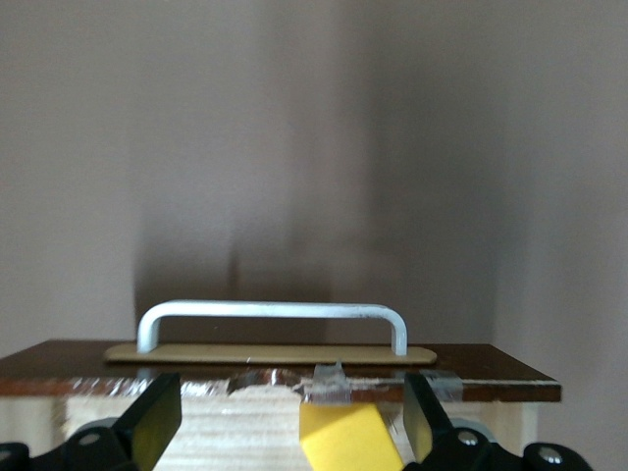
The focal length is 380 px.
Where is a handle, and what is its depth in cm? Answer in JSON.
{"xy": [173, 308], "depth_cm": 24.5}
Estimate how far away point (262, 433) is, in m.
0.277
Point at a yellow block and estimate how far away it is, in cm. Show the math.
Location: (343, 437)
Endpoints: (299, 437), (390, 437)
Size in the image = 390 - 299 = 91 px
Physical size ≈ 5.5 cm
Depth = focal length · physical size / size in the image = 380 · 5.5 / 91 = 23.0 cm
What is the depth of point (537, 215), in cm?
38.0
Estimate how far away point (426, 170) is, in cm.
37.0
